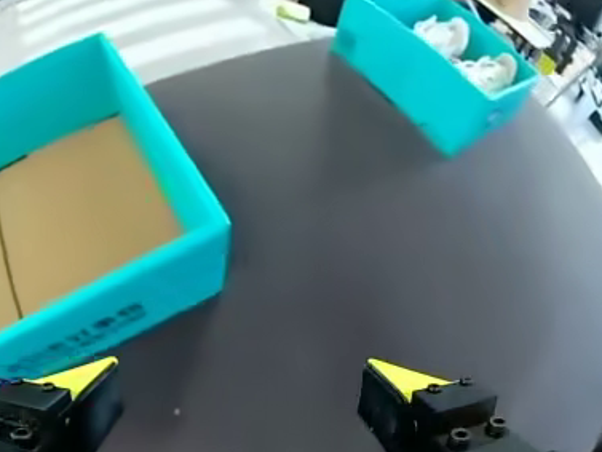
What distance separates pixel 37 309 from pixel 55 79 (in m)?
0.267

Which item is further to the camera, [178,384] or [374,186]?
[374,186]

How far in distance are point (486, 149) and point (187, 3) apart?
232.8cm

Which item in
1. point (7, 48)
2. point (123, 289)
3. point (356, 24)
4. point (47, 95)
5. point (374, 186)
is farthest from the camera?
point (7, 48)

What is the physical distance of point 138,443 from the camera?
0.243 meters

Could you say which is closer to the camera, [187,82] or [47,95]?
[47,95]

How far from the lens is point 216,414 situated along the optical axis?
0.912 ft

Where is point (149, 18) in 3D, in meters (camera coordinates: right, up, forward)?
(-0.962, 1.438, 1.813)

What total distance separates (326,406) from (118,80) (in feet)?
1.348

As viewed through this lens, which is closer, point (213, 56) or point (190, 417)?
point (190, 417)

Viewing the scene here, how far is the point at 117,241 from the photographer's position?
1.068 ft

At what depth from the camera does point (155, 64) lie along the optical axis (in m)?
1.580

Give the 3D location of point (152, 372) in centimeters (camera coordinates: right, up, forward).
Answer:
(-13.8, -14.2, 27.9)

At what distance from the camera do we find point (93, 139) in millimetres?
373

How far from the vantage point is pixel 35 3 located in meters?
1.790

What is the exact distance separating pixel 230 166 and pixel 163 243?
13.0 cm

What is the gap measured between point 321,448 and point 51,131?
498 mm

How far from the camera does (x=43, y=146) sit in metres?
0.347

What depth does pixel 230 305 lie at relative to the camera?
331mm

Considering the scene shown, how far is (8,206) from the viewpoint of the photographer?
300 millimetres

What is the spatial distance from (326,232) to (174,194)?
18.0 centimetres

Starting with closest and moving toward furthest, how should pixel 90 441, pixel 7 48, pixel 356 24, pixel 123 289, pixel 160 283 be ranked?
1. pixel 90 441
2. pixel 123 289
3. pixel 160 283
4. pixel 356 24
5. pixel 7 48

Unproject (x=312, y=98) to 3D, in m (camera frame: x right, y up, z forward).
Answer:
(0.022, 0.200, 0.506)
